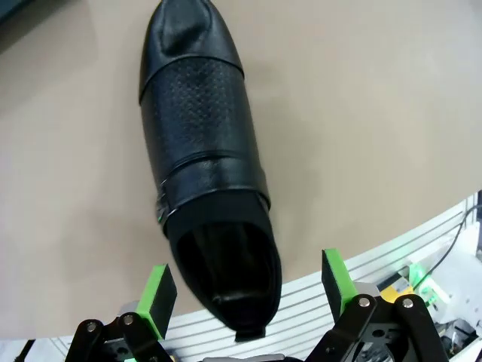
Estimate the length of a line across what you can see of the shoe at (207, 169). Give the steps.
Real span ≈ 7.1 cm
Edge pixels: (154, 179), (259, 161)
Span in the image = √((259 - 154)² + (179 - 161)²) = 107 px
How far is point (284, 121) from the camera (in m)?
0.238
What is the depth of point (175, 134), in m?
0.165
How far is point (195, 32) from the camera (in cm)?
17.0
